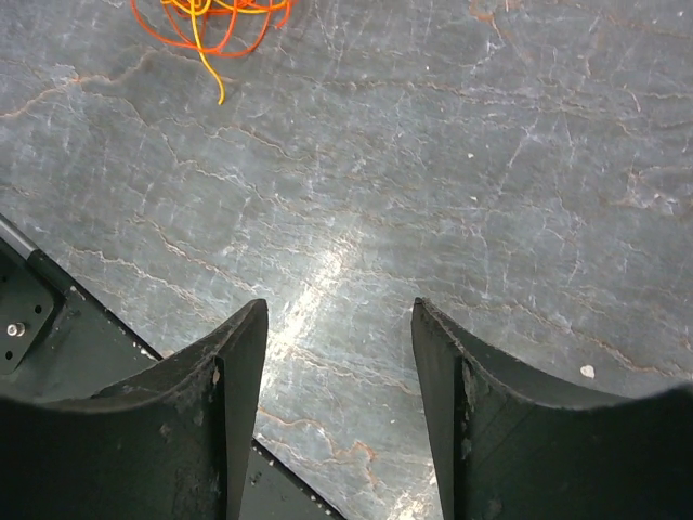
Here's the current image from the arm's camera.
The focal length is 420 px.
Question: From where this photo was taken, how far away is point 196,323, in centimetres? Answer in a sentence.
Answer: From the viewpoint of this photo, point 196,323 is 28.1cm away.

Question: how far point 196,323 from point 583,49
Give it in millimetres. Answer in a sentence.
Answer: Going straight from point 196,323 to point 583,49 covers 290mm.

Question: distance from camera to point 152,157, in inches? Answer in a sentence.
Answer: The depth of point 152,157 is 11.9in.

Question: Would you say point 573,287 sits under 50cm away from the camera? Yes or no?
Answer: Yes

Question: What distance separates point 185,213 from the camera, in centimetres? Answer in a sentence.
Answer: Looking through the camera, point 185,213 is about 29.0cm away.

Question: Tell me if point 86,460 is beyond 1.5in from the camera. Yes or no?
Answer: Yes

